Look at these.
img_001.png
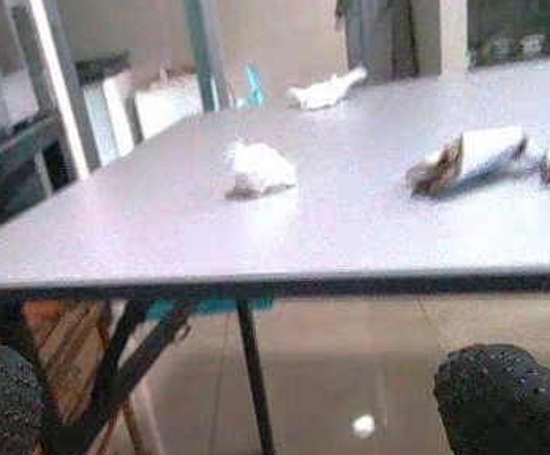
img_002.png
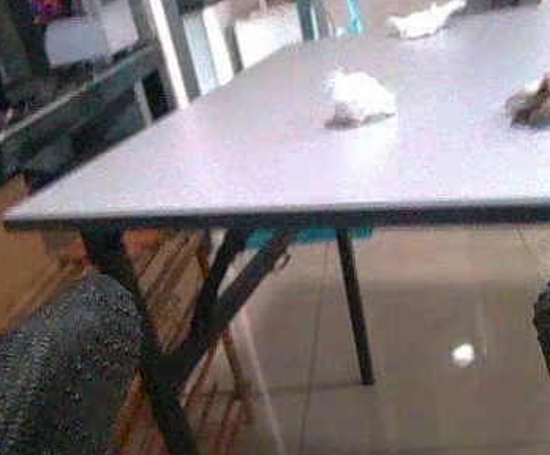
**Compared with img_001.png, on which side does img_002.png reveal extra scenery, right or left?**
left

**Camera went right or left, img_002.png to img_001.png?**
right

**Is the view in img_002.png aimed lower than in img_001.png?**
yes

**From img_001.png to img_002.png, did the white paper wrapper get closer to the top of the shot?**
yes

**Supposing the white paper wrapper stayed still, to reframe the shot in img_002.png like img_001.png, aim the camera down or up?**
up

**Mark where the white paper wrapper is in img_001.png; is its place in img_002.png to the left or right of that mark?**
right

